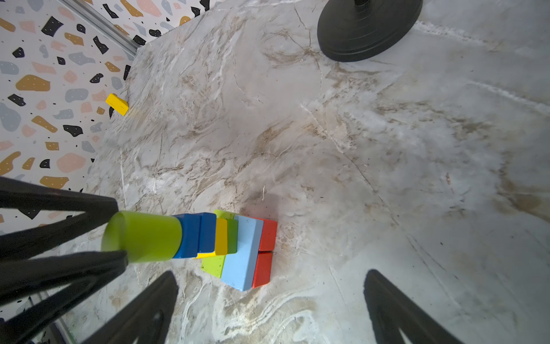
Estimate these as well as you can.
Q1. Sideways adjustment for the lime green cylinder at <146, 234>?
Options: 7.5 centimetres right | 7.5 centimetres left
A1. 7.5 centimetres left

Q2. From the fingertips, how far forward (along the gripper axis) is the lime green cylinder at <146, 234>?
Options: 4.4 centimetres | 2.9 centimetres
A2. 2.9 centimetres

